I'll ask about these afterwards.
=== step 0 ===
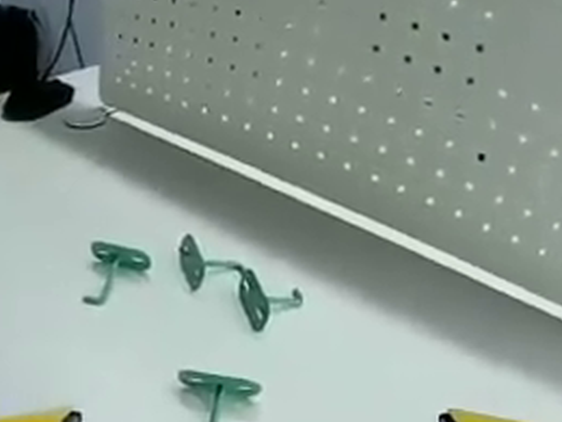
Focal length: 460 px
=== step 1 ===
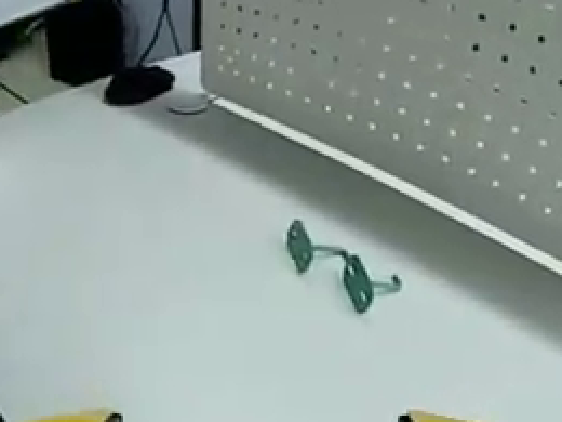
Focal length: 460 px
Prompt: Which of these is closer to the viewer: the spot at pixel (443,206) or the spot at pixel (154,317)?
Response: the spot at pixel (154,317)

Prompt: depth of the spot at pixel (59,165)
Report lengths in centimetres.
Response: approximately 41.4 centimetres

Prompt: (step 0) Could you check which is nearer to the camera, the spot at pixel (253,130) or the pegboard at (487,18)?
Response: the pegboard at (487,18)

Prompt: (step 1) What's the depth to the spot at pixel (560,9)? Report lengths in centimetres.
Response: approximately 26.3 centimetres

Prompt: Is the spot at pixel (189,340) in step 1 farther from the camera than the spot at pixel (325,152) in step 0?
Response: no

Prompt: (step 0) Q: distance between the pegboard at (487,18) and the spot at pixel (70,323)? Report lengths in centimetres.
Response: approximately 34.3 centimetres

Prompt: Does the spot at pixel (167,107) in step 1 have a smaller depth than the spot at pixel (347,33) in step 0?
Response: no

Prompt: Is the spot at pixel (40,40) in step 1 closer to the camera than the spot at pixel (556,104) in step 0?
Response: no

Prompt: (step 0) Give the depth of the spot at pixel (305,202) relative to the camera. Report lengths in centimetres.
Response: approximately 42.1 centimetres

